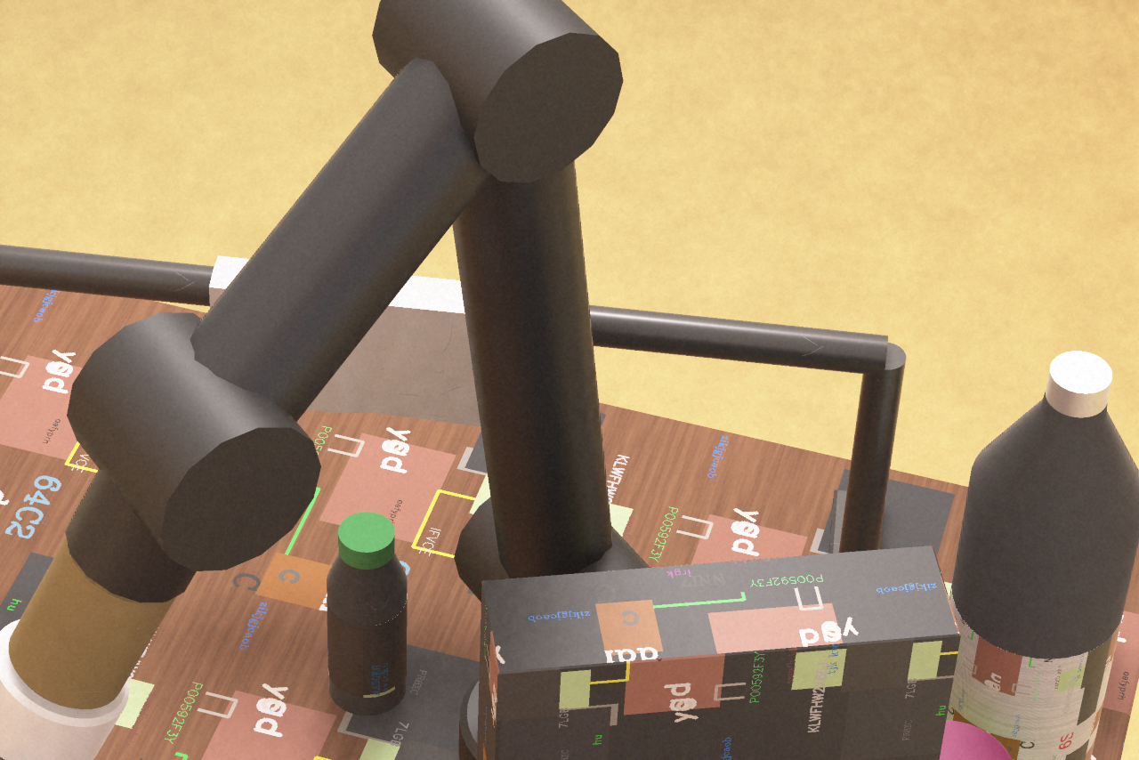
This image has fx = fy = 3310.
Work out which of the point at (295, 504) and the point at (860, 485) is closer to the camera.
the point at (295, 504)
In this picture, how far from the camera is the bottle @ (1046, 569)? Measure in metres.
approximately 1.62 metres
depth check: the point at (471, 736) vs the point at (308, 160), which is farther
the point at (308, 160)
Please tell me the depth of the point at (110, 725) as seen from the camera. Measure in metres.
approximately 1.48 metres
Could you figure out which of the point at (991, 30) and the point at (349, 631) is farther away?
the point at (991, 30)
